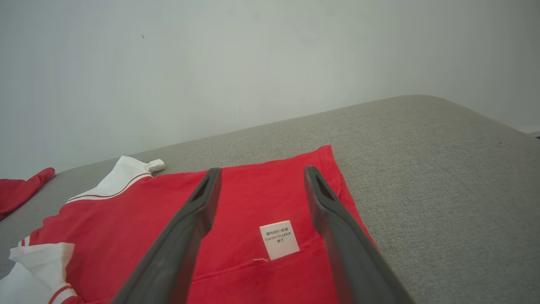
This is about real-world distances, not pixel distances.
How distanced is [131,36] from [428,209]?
694 mm

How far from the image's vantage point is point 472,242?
0.507 feet

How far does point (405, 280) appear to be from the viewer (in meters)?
0.147

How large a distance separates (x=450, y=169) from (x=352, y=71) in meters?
0.412

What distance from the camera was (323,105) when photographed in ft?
1.923

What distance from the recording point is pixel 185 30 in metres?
0.496

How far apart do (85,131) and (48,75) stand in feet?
0.578

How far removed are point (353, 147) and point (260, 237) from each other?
0.601 feet

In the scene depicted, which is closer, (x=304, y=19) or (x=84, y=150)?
(x=304, y=19)

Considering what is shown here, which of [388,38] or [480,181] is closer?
[480,181]

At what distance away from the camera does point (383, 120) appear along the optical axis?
1.124ft

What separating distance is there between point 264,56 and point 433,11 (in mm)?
418

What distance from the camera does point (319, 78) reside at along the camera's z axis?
1.810 ft

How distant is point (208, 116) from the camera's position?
23.84 inches

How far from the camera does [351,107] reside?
17.04 inches

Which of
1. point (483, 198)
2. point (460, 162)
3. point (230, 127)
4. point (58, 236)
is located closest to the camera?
point (483, 198)

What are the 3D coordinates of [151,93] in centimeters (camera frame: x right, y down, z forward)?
(-33.5, -20.7, 57.2)

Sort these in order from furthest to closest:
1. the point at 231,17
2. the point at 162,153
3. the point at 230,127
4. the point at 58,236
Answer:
the point at 230,127 > the point at 231,17 > the point at 162,153 > the point at 58,236

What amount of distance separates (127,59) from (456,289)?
74.0 cm

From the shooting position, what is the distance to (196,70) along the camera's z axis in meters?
0.543

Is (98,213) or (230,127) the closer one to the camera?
(98,213)

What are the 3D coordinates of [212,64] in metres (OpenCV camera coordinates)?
(-0.151, -0.270, 0.535)

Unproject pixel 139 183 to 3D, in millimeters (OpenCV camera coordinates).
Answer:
(-193, 24, 299)
